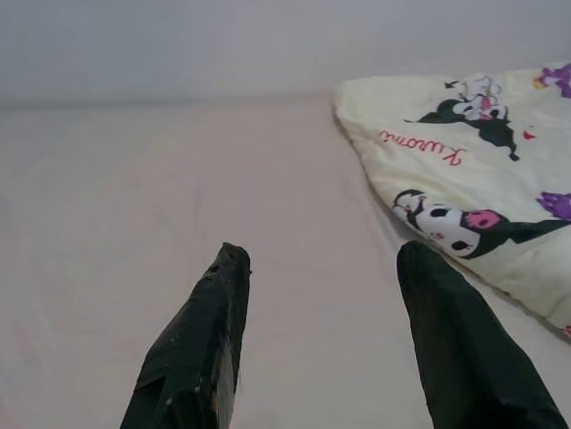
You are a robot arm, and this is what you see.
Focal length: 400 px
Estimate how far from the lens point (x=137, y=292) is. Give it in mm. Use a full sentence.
The range from the camera to point (x=137, y=292) is 543 millimetres.
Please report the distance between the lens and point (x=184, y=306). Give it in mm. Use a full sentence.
In camera coordinates, point (x=184, y=306) has a depth of 76 millimetres.
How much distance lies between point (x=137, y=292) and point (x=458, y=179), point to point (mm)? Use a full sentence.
The 3D distance between point (x=137, y=292) and point (x=458, y=179) comes to 512 millimetres.
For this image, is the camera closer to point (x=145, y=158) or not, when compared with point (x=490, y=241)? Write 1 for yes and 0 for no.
0
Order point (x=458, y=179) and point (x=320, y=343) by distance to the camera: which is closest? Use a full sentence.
When point (x=458, y=179) and point (x=320, y=343) are compared by distance to the camera, the closer is point (x=320, y=343).
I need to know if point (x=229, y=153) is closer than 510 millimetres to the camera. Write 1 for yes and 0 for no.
0
